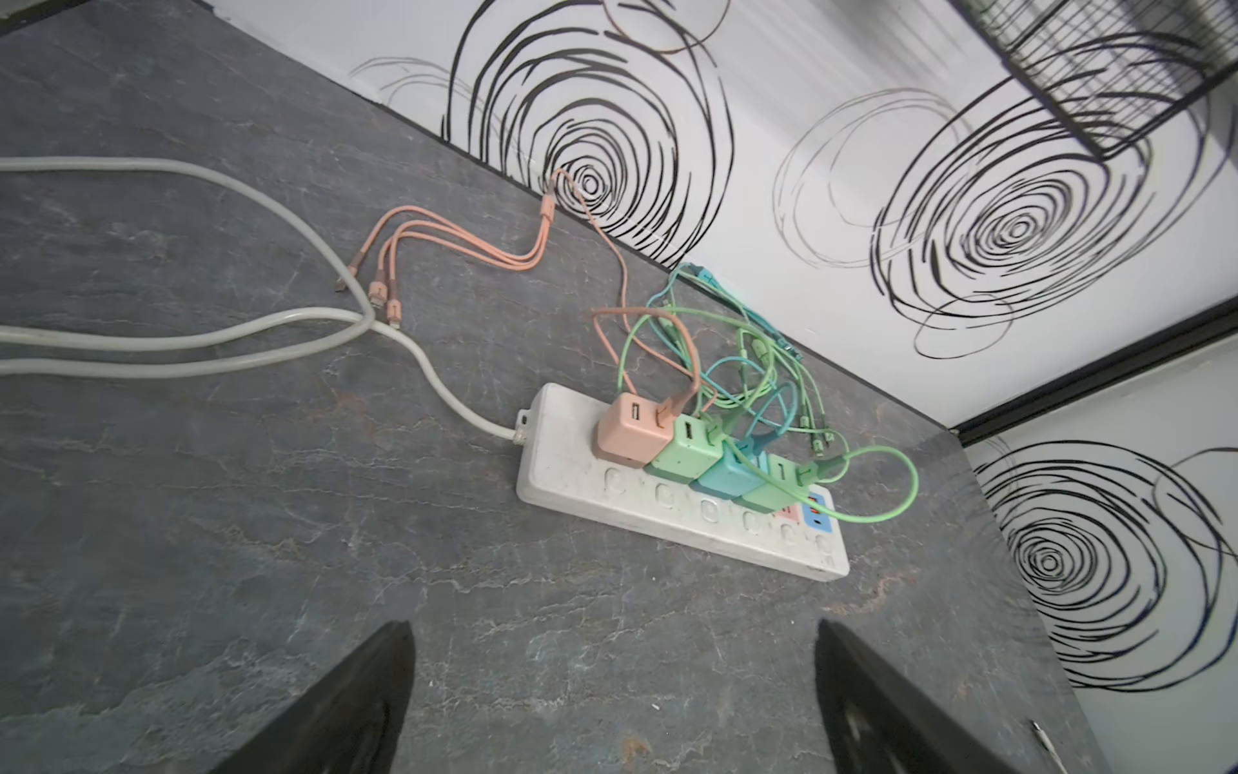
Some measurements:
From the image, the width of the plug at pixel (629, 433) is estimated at 4.7 cm.
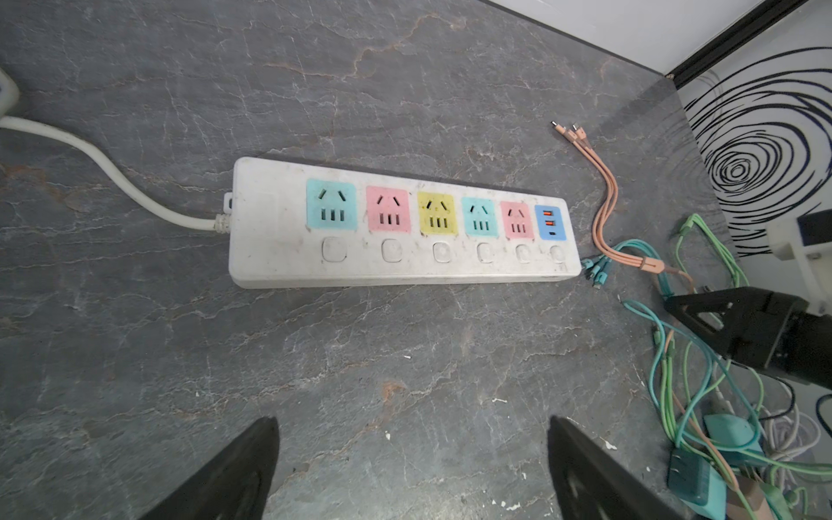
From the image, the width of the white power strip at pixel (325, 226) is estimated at 7.9 cm.
